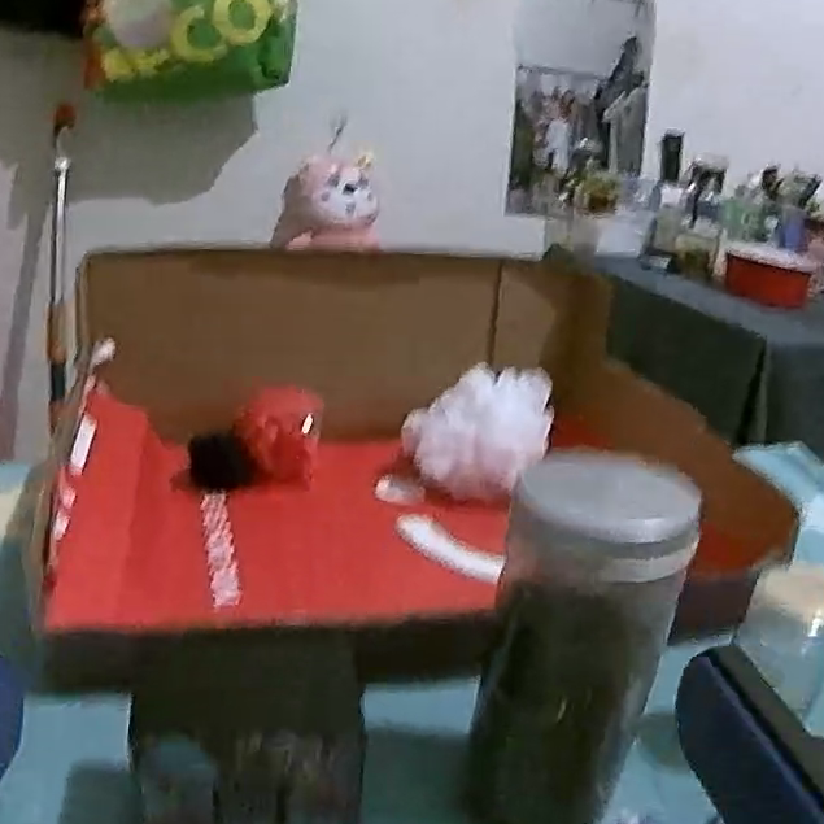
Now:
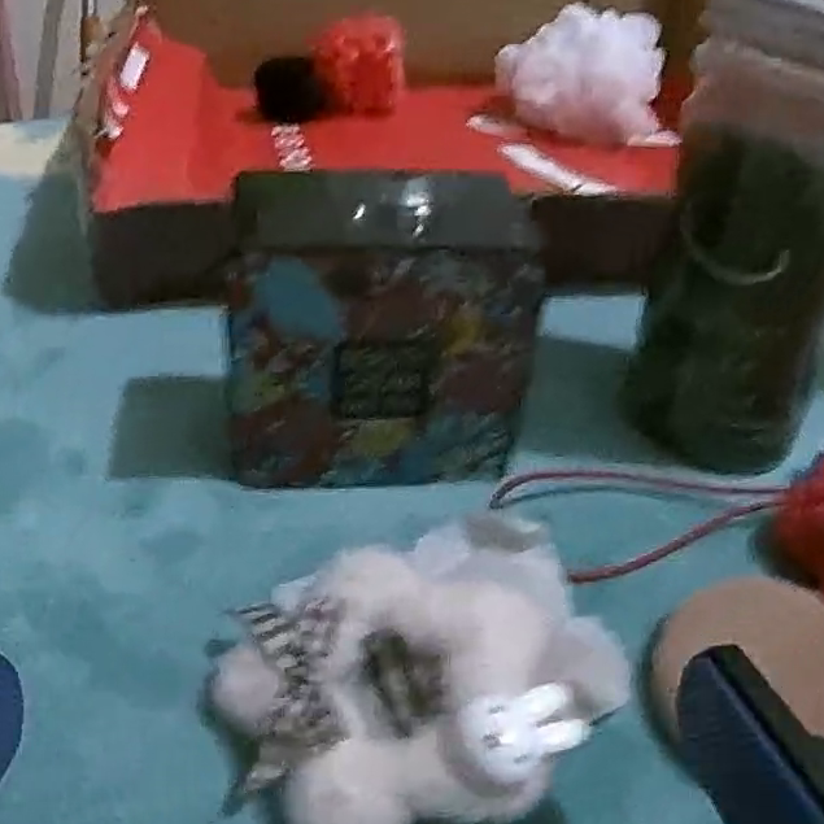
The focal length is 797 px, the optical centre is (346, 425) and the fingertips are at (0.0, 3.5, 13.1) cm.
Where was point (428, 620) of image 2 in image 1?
out of view
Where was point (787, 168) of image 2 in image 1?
[575, 625]
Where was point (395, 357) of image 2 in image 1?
[255, 794]
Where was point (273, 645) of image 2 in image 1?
out of view
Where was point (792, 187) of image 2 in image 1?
[576, 642]
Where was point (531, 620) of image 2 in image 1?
out of view
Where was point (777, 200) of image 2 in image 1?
[563, 654]
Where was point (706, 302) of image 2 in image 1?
[505, 736]
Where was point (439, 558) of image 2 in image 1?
out of view
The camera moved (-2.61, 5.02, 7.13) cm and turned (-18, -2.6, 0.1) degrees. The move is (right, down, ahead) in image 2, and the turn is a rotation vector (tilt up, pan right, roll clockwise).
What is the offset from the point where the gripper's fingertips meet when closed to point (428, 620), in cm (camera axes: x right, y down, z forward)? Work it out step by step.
Match in image 1: out of view, so can't triangulate
Depth: about 13.8 cm
Right of the camera = (x - centre x) * depth / focal length = (428 - 346) * 13.8 / 797 = 1.4 cm
Down from the camera = (y - centre y) * depth / focal length = (620 - 425) * 13.8 / 797 = 3.4 cm
Offset = (right, down, depth) - fingertips = (1.4, 3.4, 13.8) - (0.0, 3.5, 13.1) = (1.4, -0.1, 0.7) cm
Would closing now pinch that exact spot? maybe
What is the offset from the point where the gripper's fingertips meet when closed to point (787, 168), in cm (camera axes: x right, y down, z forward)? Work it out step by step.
Match in image 1: (575, 625)
Lens distortion: too large to triangulate
Depth: about 15.3 cm
Right of the camera: about 9.9 cm
Down from the camera: about -5.8 cm
Offset = (right, down, depth) - fingertips = (9.9, -5.8, 15.3) - (0.0, 3.5, 13.1) = (9.9, -9.3, 2.2) cm
Would closing now pinch that exact spot? no
